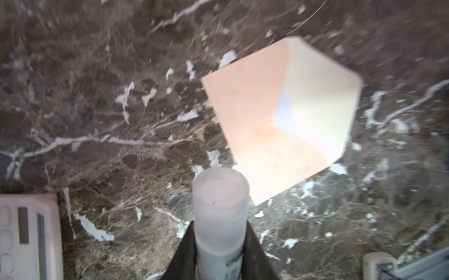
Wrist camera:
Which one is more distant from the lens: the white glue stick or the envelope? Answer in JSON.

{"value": "envelope"}

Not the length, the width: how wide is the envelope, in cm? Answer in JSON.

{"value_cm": 19.5}

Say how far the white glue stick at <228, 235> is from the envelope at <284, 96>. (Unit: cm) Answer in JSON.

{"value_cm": 17.5}

